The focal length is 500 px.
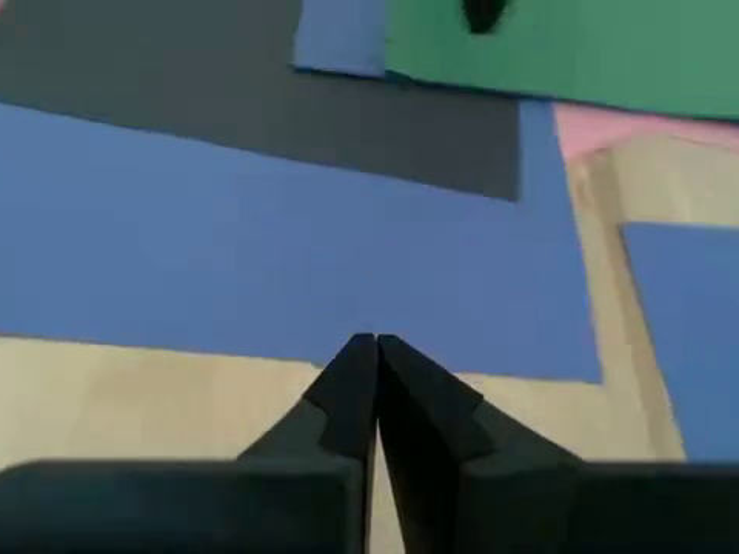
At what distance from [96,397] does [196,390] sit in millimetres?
39

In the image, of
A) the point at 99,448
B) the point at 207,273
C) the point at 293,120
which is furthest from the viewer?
the point at 293,120

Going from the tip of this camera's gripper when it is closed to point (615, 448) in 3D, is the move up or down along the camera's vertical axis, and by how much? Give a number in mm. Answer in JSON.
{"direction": "down", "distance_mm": 52}

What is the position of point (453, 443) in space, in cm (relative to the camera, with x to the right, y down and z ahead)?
(1.0, 2.1, 6.2)

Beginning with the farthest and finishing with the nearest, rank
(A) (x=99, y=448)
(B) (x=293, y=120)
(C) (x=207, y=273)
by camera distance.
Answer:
1. (B) (x=293, y=120)
2. (C) (x=207, y=273)
3. (A) (x=99, y=448)

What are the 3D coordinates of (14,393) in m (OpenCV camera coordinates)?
(-0.140, 0.046, 0.186)

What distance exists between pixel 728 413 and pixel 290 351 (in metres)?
0.19

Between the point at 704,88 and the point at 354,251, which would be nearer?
the point at 354,251

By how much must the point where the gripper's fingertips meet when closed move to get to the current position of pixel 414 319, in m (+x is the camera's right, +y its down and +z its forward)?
(0.017, 0.000, 0.118)

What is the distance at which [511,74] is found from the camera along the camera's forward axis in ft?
1.03

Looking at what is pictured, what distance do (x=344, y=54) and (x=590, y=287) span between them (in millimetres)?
195

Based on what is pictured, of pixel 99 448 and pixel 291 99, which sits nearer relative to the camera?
pixel 99 448

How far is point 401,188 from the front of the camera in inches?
10.44

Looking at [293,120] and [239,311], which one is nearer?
[239,311]

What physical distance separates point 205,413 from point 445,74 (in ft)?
0.77

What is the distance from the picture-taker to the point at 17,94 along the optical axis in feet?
0.86

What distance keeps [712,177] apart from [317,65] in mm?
239

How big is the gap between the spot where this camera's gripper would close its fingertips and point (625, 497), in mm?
76

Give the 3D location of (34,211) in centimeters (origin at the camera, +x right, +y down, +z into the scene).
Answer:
(-16.2, -3.2, 22.9)

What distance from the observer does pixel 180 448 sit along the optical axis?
185 millimetres

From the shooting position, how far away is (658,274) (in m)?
0.26

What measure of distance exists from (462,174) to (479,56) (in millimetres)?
93

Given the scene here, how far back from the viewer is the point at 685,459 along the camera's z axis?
0.21 meters

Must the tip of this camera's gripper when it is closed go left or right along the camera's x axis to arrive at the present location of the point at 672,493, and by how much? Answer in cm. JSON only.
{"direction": "right", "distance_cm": 1.8}

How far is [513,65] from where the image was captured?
0.32 meters

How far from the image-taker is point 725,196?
293mm

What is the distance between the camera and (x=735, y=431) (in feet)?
0.73
